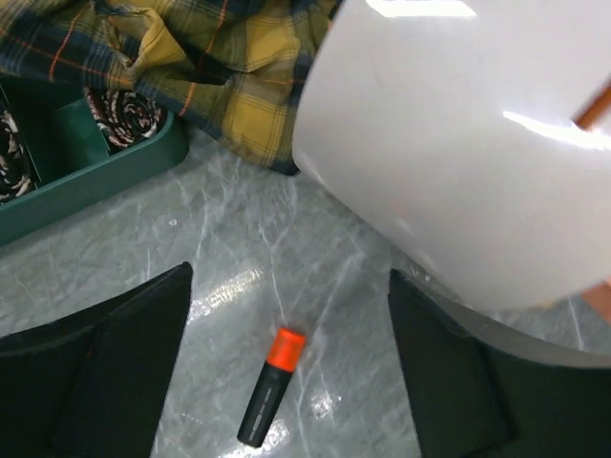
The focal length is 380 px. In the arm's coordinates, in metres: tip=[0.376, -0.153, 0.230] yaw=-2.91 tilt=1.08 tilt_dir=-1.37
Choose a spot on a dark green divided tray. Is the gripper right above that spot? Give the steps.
Dark green divided tray: at (48, 109)
Where the gripper would land: (287, 294)
Error right in the picture ≈ -0.243 m
Error up in the picture ≈ 0.178 m
Picture right, in the arm's axes = (cos(yaw), sin(yaw)) = (cos(-2.91), sin(-2.91)) = (-0.973, -0.230)
Picture up, in the arm's axes = (-sin(yaw), cos(yaw)) = (0.230, -0.973)
Move = error right × picture right + error up × picture up = -0.243 × (-0.973, -0.230) + 0.178 × (0.230, -0.973) = (0.277, -0.117) m
Goal = tip + move = (0.376, -0.153) + (0.277, -0.117) = (0.653, -0.270) m
Length of the move = √(0.277² + (-0.117)²) = 0.301 m
Lined up (within 0.02 m)? 0.301 ≥ 0.02, so no
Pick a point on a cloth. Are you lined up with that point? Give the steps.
Cloth: at (128, 118)
Where the gripper would land: (287, 294)
Error right in the picture ≈ -0.149 m
Error up in the picture ≈ 0.155 m
Picture right, in the arm's axes = (cos(yaw), sin(yaw)) = (cos(-2.91), sin(-2.91)) = (-0.973, -0.230)
Picture up, in the arm's axes = (-sin(yaw), cos(yaw)) = (0.230, -0.973)
Move = error right × picture right + error up × picture up = -0.149 × (-0.973, -0.230) + 0.155 × (0.230, -0.973) = (0.181, -0.117) m
Goal = tip + move = (0.376, -0.153) + (0.181, -0.117) = (0.557, -0.270) m
Length of the move = √(0.181² + (-0.117)²) = 0.216 m
Lined up (within 0.02 m)? 0.216 ≥ 0.02, so no
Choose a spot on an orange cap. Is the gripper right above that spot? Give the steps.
Orange cap: at (283, 357)
Where the gripper would land: (287, 294)
Error right in the picture ≈ -0.004 m
Error up in the picture ≈ -0.057 m
Picture right, in the arm's axes = (cos(yaw), sin(yaw)) = (cos(-2.91), sin(-2.91)) = (-0.973, -0.230)
Picture up, in the arm's axes = (-sin(yaw), cos(yaw)) = (0.230, -0.973)
Move = error right × picture right + error up × picture up = -0.004 × (-0.973, -0.230) + (-0.057) × (0.230, -0.973) = (-0.009, 0.056) m
Goal = tip + move = (0.376, -0.153) + (-0.009, 0.056) = (0.367, -0.097) m
Length of the move = √((-0.009)² + 0.056²) = 0.057 m
Lined up (within 0.02 m)? 0.057 ≥ 0.02, so no
